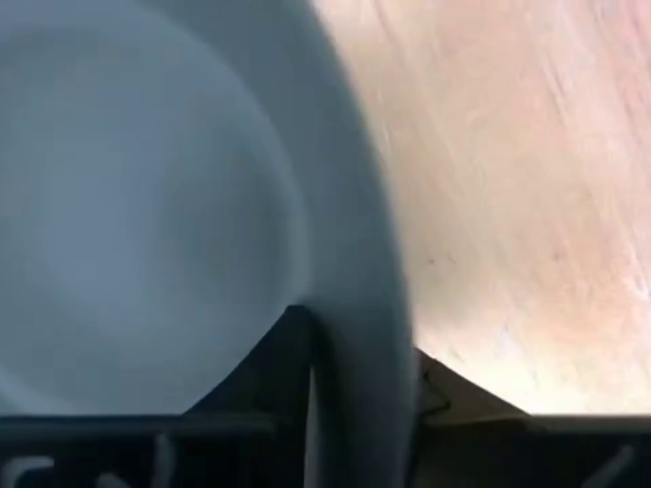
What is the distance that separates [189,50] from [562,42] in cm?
7.6

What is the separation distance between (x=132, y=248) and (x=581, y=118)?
0.350 ft

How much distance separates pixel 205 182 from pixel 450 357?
73 millimetres

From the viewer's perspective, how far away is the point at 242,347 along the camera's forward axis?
114 mm

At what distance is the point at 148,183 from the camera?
0.107 m

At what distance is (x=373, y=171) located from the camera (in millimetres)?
98

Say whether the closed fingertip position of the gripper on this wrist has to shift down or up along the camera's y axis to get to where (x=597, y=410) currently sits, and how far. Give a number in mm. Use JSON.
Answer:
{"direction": "down", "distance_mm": 20}

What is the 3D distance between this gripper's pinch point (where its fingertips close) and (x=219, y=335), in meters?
0.031

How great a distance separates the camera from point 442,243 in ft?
0.330

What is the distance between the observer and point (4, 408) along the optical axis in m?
0.128

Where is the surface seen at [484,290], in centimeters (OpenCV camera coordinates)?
(3.6, 1.1, 10.3)

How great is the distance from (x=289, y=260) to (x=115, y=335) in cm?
5.5

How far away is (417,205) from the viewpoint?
9.9cm

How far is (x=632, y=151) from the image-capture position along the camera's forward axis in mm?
92

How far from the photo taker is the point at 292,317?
96 millimetres

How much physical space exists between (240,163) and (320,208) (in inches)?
0.86

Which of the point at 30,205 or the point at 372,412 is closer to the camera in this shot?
the point at 372,412

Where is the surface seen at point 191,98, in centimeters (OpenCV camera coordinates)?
(-3.1, -3.4, 10.0)

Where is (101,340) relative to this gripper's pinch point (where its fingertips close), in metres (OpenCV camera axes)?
(-0.065, 0.008, 0.009)

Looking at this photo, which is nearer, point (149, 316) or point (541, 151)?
point (541, 151)

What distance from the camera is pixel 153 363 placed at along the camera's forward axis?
118 mm

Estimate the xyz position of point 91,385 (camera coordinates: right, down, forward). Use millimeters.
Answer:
(-68, 41, 122)

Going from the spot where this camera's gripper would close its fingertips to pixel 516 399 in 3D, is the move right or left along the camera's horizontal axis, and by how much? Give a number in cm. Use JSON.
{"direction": "right", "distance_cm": 4.4}

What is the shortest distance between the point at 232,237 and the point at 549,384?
0.084m
